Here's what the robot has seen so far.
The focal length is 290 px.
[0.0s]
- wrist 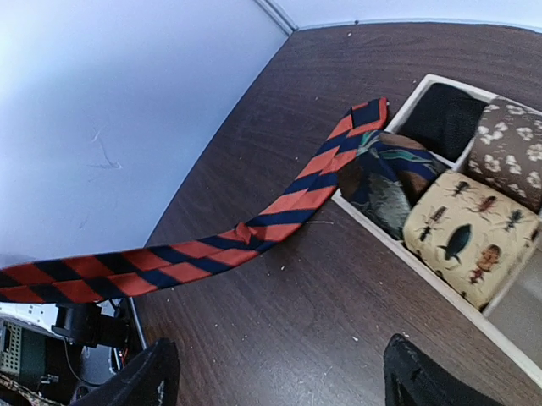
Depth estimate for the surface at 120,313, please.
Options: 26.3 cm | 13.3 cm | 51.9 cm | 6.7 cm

51.9 cm

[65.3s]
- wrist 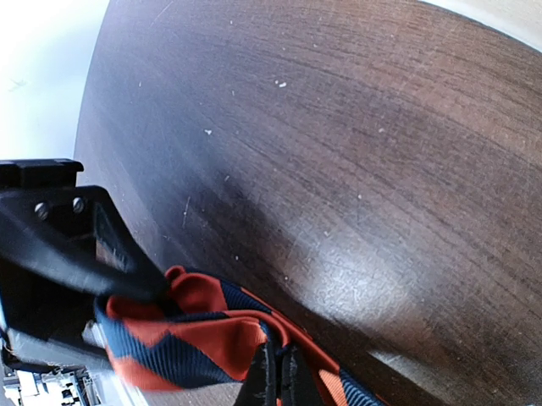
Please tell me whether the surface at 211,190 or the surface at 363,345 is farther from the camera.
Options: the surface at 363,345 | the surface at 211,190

the surface at 211,190

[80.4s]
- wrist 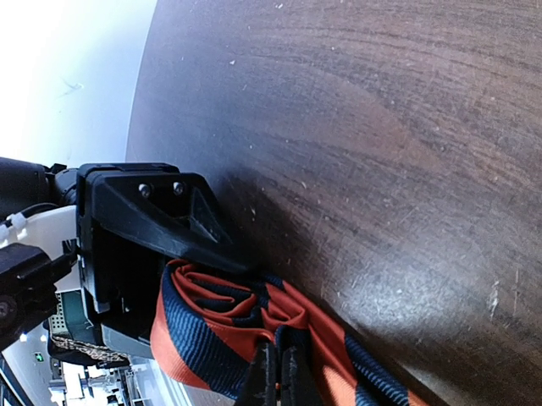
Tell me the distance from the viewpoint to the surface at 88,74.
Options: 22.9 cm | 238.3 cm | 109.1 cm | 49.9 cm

49.9 cm

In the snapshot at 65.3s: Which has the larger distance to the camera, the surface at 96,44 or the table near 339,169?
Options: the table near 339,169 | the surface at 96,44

the surface at 96,44

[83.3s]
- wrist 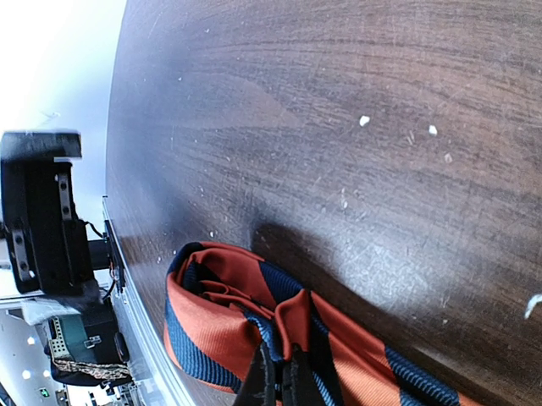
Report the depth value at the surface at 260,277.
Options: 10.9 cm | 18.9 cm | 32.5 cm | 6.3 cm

10.9 cm

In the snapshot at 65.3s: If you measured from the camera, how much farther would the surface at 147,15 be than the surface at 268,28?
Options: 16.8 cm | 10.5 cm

10.5 cm

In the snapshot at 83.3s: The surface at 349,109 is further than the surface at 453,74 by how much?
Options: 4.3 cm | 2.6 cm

2.6 cm

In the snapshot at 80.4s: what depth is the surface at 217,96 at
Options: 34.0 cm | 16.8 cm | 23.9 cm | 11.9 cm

16.8 cm

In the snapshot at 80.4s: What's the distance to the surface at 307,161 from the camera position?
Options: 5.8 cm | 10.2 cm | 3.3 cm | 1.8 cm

10.2 cm

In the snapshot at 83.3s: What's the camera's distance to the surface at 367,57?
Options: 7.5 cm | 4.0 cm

7.5 cm

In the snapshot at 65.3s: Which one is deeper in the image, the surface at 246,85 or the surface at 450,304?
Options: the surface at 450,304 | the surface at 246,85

the surface at 246,85

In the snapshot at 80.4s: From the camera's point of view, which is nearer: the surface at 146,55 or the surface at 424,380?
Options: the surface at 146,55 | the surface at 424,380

the surface at 424,380

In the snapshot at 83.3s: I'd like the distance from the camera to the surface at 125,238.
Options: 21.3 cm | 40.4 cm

40.4 cm

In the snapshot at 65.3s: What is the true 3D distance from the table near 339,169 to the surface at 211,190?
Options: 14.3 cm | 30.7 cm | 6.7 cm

6.7 cm

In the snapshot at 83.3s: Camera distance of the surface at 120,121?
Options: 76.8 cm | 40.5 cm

40.5 cm

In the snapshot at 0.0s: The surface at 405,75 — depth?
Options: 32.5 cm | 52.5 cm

32.5 cm

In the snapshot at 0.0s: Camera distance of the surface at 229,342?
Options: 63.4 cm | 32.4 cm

32.4 cm

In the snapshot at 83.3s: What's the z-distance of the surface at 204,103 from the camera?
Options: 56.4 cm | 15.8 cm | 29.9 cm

15.8 cm

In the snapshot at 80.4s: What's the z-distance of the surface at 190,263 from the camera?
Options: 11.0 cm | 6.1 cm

11.0 cm

